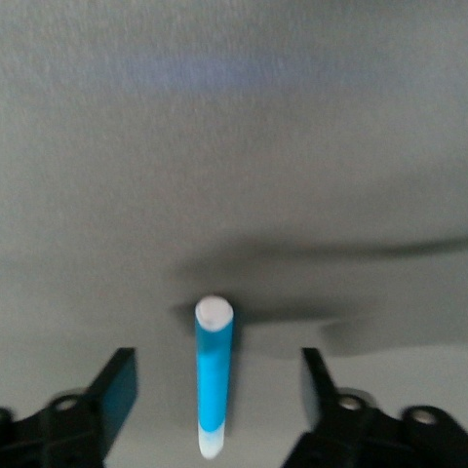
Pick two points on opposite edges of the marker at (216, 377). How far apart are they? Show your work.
Actual size ≈ 1.4 cm
Endpoints: (197, 377), (229, 377)
Apparent size = 229 − 197 = 32 px
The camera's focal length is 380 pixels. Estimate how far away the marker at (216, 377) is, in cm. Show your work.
Depth = focal length × actual size ÷ apparent size = 380 × 1.4 ÷ 32 = 16.6 cm
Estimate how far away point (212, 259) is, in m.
0.14
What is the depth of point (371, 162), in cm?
10.6
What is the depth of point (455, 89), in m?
0.09
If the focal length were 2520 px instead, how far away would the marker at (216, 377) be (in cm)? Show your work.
Depth = focal length × actual size ÷ apparent size = 2520 × 1.4 ÷ 32 = 110.2 cm
